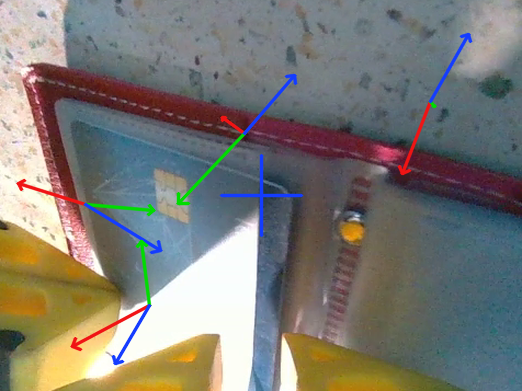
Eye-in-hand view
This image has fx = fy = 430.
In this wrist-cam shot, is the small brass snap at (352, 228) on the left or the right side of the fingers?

right

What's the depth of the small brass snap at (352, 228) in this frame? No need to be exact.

It's roughly 3 inches from the lens.

